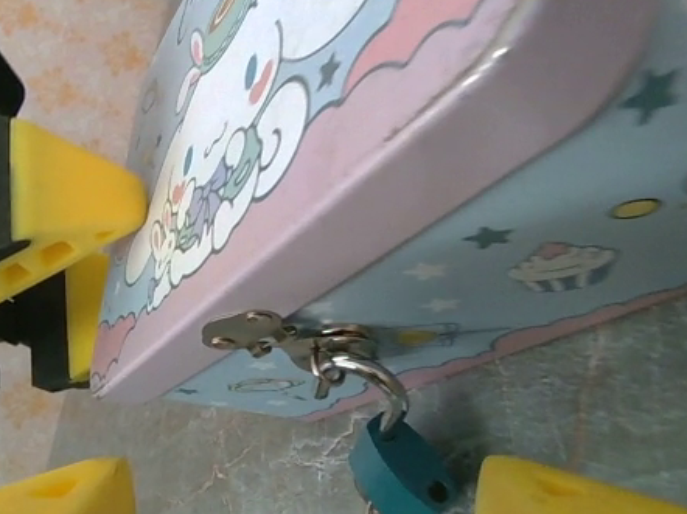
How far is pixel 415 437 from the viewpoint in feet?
0.47

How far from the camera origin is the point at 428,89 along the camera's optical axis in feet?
0.22

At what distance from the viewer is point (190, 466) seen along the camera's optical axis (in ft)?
0.95

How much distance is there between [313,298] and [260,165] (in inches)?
1.00

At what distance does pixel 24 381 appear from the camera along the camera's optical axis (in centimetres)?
65.4

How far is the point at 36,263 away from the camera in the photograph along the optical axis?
158 millimetres

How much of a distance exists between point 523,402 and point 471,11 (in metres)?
0.10

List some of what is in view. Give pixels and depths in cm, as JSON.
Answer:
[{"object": "padlock", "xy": [400, 471], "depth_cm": 13.5}, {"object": "tilted tin", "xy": [421, 92], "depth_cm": 6.9}]

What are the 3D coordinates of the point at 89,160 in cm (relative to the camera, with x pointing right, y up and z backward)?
(-6.9, 2.6, -16.1)

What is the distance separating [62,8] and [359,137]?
0.75 meters

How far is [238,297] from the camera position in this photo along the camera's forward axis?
0.11 metres

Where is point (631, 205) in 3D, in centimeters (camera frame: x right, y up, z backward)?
(3.9, 0.7, -8.5)

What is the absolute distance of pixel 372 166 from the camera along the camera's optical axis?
0.247ft

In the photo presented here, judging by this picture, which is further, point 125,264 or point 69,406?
point 69,406

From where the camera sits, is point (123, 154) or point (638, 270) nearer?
point (638, 270)

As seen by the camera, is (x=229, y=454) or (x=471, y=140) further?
(x=229, y=454)

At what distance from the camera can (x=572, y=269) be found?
0.10m
